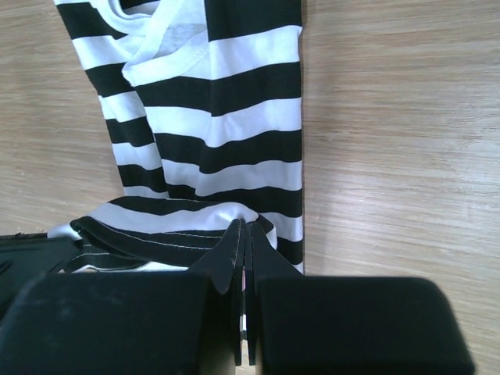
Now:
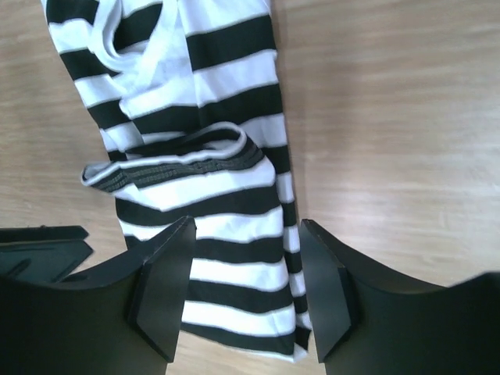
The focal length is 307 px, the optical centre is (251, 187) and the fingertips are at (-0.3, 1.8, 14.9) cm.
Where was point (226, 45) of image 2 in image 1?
[249, 14]
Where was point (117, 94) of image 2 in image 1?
[120, 58]
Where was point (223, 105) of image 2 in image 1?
[237, 83]
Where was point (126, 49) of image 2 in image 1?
[134, 8]
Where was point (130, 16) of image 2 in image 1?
out of view
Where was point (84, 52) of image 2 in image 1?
[85, 6]
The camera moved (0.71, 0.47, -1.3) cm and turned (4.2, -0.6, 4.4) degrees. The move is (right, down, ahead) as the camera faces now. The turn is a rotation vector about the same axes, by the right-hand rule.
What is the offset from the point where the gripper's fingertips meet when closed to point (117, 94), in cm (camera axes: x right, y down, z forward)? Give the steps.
Match in image 1: (120, 58)
Lens distortion: small
With the camera's turn undone = (120, 58) rotated by (-4.2, 0.6, -4.4) degrees = (119, 94)
Shift in x = 119 - 117 = 2 px, too small to triangulate
Estimated depth ~ 22.1 cm
Right of the camera = (x - centre x) * depth / focal length = (117 - 251) * 22.1 / 307 = -9.6 cm
Down from the camera = (y - centre y) * depth / focal length = (94 - 187) * 22.1 / 307 = -6.7 cm
From the fingertips = (right, down, depth) - fingertips = (-9.6, -6.7, 22.1) - (-0.3, 1.8, 14.9) = (-9.3, -8.5, 7.2) cm
Between the fingers? no
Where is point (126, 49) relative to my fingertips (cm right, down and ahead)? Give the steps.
Match in image 1: (134, 8)
Lens distortion: small
With the camera's turn undone = (134, 8) rotated by (-4.2, 0.6, -4.4) degrees = (130, 46)
Shift in x = 130 - 126 = 4 px, too small to triangulate
Estimated depth ~ 20.7 cm
Right of the camera = (x - centre x) * depth / focal length = (126 - 251) * 20.7 / 307 = -8.4 cm
Down from the camera = (y - centre y) * depth / focal length = (49 - 187) * 20.7 / 307 = -9.3 cm
From the fingertips = (right, down, depth) - fingertips = (-8.4, -9.3, 20.7) - (-0.3, 1.8, 14.9) = (-8.1, -11.1, 5.8) cm
Between the fingers? no
